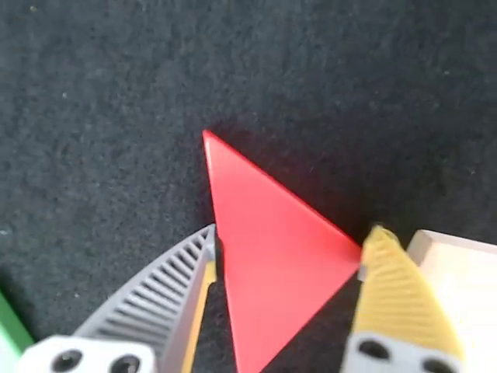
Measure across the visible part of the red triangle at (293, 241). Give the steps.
Actual size ≈ 4.0 cm
Edges: (222, 253), (345, 233)
Size in pixels = √((345 − 222)² + (253 − 233)²) = 125 px
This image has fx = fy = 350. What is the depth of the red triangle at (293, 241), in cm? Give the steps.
Depth = focal length × actual size ÷ size in pixels = 350 × 4.0 ÷ 125 = 11.2 cm
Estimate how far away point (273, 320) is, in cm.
12.4
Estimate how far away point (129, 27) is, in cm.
8.8
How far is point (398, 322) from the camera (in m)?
0.083
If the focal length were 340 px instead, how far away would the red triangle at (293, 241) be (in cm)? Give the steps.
Depth = focal length × actual size ÷ size in pixels = 340 × 4.0 ÷ 125 = 10.9 cm
